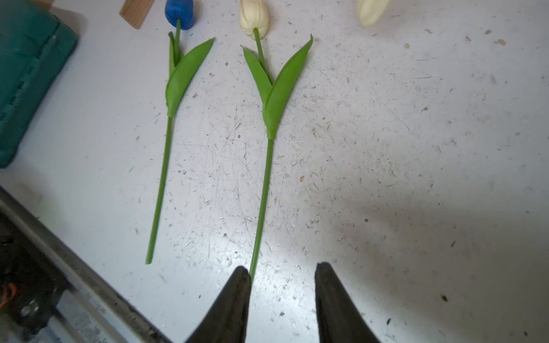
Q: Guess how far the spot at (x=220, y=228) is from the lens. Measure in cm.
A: Approximately 20.4 cm.
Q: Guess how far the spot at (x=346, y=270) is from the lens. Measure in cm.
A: Approximately 17.1 cm.
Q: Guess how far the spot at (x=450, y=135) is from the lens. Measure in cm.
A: Approximately 17.4 cm.
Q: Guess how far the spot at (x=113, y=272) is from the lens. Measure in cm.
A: Approximately 22.3 cm.
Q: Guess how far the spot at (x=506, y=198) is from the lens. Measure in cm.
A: Approximately 15.6 cm.
